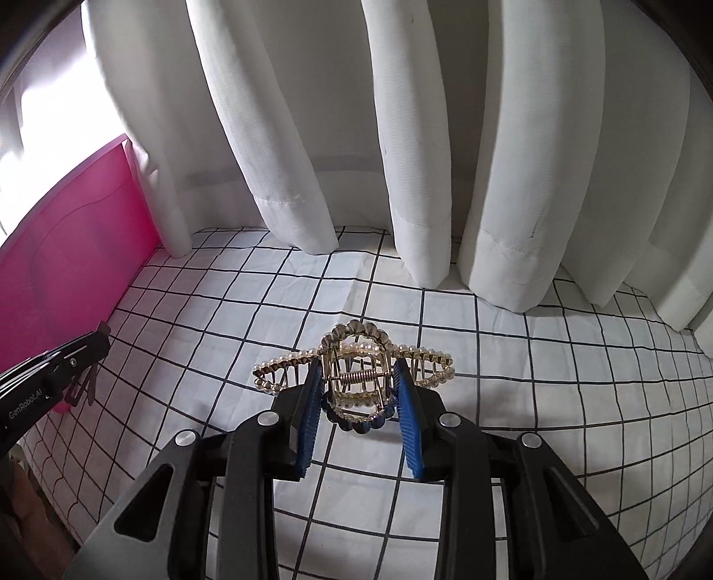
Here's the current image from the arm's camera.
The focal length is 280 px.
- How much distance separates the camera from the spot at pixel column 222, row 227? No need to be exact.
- around 34 cm
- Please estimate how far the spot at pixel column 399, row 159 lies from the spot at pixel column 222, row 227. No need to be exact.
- around 29 cm
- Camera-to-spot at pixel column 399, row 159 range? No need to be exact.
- around 16 cm
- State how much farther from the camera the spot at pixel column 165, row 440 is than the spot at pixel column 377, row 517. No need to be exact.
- around 3 cm
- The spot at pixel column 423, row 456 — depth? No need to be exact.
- around 7 cm
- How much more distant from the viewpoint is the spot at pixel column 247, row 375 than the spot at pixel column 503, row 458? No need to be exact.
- around 13 cm
